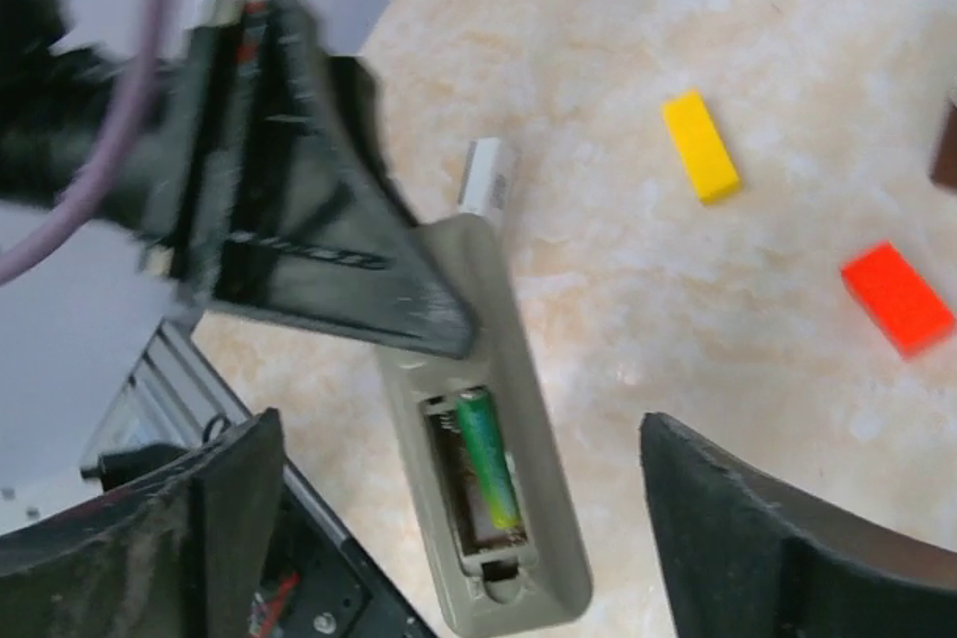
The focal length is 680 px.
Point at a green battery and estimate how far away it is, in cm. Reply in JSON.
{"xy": [476, 408], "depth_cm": 20.7}
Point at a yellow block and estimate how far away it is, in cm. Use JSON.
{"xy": [710, 169], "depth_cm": 40.2}
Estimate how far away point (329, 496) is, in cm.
51.4
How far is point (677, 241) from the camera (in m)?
0.414
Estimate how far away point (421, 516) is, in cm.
21.6
